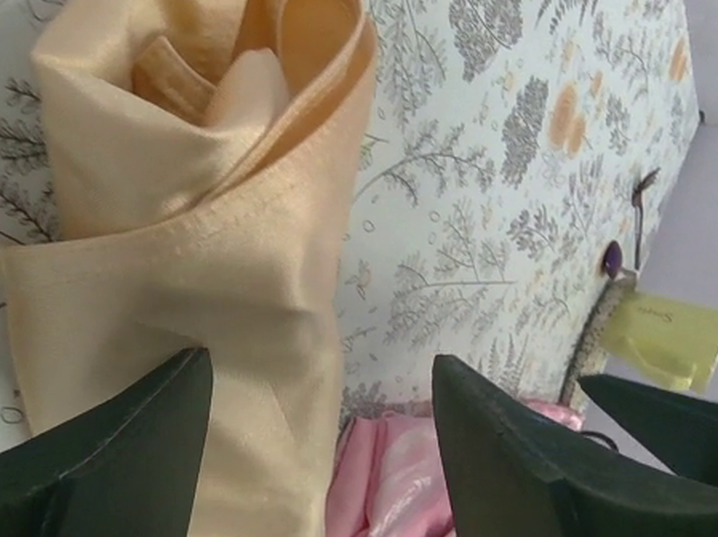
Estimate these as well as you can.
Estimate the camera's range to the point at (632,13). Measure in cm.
46.1 cm
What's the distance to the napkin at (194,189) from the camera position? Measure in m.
0.128 m
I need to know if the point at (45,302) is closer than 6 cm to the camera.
No
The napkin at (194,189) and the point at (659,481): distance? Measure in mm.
96 mm
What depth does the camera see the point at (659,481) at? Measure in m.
0.075 m
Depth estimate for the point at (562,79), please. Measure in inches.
15.2 in
